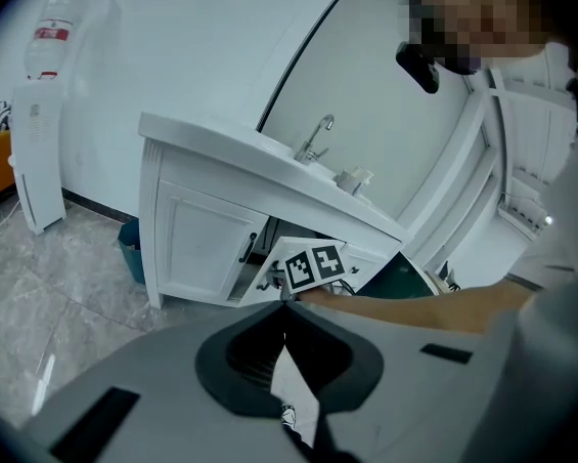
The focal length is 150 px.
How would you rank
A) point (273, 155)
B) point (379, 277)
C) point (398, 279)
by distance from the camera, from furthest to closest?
1. point (379, 277)
2. point (398, 279)
3. point (273, 155)

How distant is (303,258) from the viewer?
0.820 ft

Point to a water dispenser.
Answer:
(41, 140)

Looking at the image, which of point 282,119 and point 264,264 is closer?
point 264,264

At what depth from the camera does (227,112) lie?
57.4 cm

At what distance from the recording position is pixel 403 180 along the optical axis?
118.8 cm

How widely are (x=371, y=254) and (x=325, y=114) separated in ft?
2.697

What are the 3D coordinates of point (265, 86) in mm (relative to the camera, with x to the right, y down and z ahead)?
(-100, -659, 538)

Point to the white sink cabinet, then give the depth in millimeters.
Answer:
(207, 186), 320 millimeters

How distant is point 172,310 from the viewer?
0.594 meters

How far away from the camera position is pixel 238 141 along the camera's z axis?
0.255m

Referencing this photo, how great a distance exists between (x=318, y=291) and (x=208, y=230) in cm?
32.1

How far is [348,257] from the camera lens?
56.4cm

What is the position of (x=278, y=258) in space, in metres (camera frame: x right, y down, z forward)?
(-0.025, 0.068, 0.380)

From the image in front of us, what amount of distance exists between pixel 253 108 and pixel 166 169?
550 millimetres

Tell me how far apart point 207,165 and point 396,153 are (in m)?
1.347

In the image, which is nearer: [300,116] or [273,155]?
[273,155]

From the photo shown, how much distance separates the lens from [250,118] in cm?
61.3

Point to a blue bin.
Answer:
(130,249)

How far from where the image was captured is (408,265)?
2.393ft
